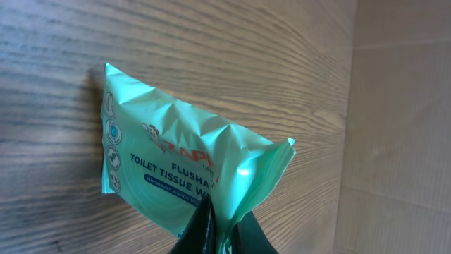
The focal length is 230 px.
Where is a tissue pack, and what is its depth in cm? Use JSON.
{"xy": [182, 169], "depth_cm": 9.8}
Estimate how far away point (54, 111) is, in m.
0.13
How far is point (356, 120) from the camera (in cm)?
62.7
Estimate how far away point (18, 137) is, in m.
0.12
